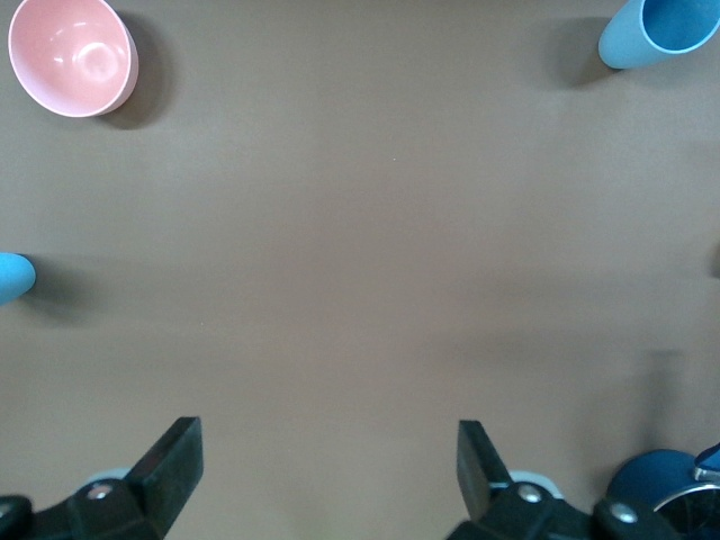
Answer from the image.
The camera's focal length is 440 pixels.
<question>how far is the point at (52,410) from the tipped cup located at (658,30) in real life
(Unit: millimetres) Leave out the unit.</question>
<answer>923</answer>
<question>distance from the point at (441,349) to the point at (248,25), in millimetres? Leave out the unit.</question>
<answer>474</answer>
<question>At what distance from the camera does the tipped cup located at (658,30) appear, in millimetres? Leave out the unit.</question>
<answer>482</answer>
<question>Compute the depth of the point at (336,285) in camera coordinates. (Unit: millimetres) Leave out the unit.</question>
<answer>577</answer>
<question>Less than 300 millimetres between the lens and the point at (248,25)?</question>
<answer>No</answer>
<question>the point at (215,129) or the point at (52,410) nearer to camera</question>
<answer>point at (215,129)</answer>
